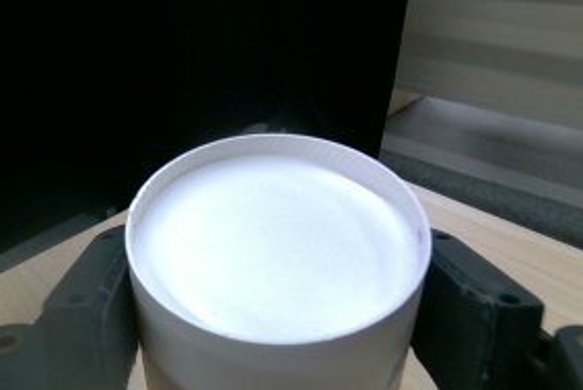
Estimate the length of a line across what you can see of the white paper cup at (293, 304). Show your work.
Physical span ≈ 4.6 cm
Edge pixels: (139, 304), (417, 304)
Span in pixels = 417 - 139 = 278 px
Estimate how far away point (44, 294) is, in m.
0.44
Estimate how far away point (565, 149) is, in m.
1.66
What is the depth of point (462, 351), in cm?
7.7
